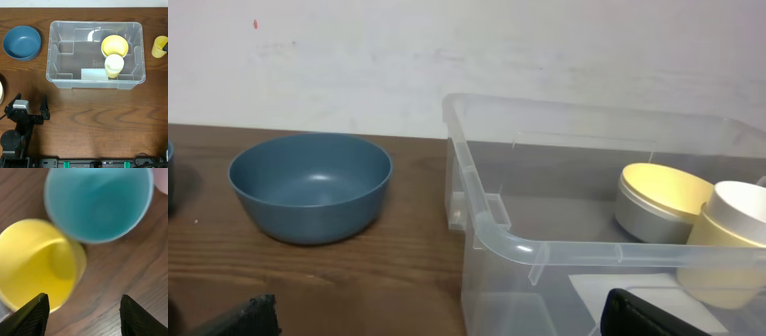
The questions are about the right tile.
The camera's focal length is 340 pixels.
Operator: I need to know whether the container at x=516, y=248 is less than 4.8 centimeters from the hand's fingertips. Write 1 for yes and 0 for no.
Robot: 0
